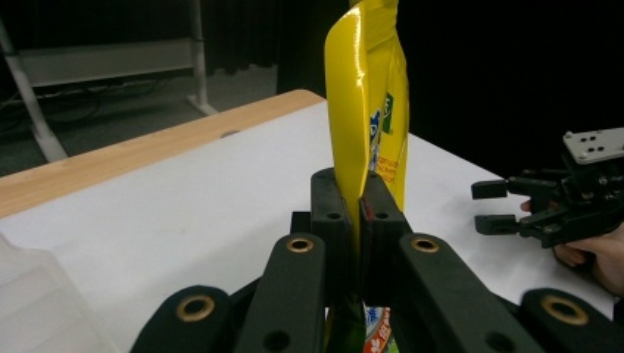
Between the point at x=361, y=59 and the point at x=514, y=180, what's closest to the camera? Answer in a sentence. Checking the point at x=361, y=59 against the point at x=514, y=180, the one with less depth is the point at x=361, y=59.
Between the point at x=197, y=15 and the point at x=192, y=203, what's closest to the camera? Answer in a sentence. Checking the point at x=197, y=15 against the point at x=192, y=203, the one with less depth is the point at x=192, y=203.
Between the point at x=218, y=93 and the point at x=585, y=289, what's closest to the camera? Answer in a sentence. Checking the point at x=218, y=93 against the point at x=585, y=289, the one with less depth is the point at x=585, y=289.
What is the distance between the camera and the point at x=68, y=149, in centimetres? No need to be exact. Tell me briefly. The point at x=68, y=149 sits 136 centimeters from the camera.
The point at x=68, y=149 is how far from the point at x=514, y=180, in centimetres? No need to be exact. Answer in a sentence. The distance from the point at x=514, y=180 to the point at x=68, y=149 is 162 centimeters.
